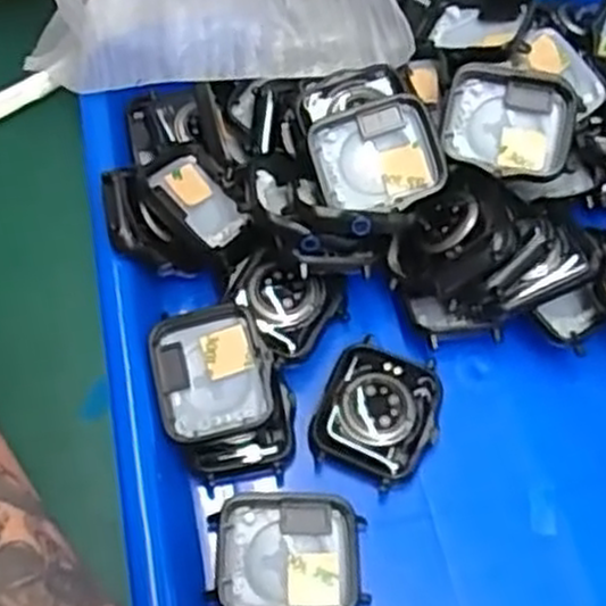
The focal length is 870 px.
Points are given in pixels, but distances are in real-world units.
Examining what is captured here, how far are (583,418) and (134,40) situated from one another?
20.9 cm

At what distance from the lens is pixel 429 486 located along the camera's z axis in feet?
0.98

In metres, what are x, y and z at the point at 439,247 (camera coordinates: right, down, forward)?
(0.045, -0.019, 0.296)

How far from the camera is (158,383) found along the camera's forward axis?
0.962 feet

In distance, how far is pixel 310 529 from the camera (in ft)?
0.94

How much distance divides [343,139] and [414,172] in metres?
0.03

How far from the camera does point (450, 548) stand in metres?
0.29

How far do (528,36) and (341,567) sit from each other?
7.77 inches

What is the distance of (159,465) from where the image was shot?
0.959ft

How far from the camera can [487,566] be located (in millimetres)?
288

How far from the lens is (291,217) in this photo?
291mm

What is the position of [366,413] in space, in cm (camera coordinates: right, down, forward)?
(2.1, 3.6, 29.7)

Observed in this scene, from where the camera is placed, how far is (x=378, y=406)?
29.7cm

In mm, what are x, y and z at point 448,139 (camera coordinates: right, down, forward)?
(51, -58, 305)

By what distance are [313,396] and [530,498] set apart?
0.257 feet

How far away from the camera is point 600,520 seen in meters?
0.29

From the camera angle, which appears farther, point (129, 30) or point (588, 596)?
point (129, 30)

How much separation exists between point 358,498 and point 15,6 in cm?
27.3

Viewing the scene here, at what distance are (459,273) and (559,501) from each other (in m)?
0.08

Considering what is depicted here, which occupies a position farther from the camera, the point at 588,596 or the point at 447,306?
the point at 447,306
